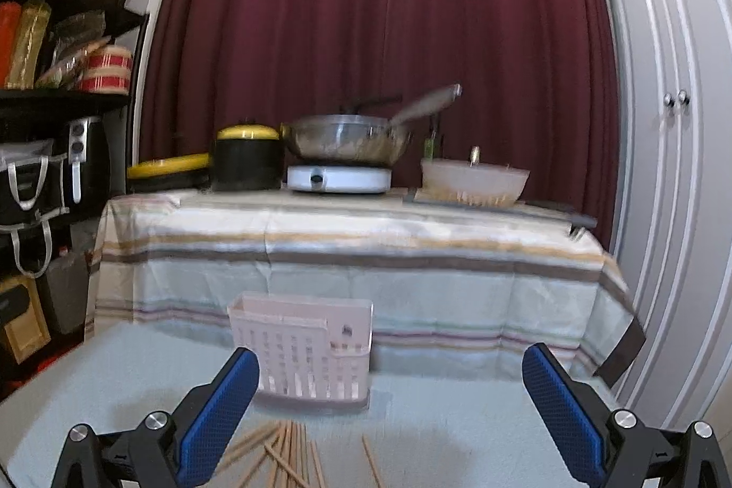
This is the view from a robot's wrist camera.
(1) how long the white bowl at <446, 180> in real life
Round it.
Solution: 8 inches
